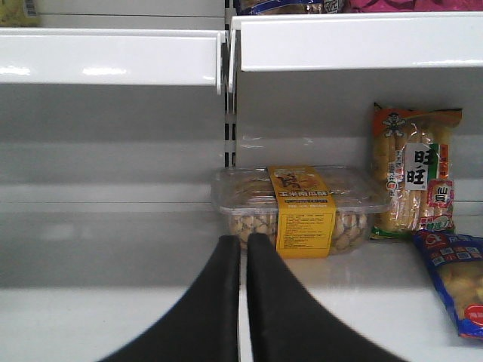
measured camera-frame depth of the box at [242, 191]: 20.3 inches
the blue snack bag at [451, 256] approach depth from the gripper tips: 11.3 inches
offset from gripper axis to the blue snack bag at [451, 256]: right 10.3 inches, down 7.7 inches
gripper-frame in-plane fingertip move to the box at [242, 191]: right 0.2 inches, down 5.7 inches
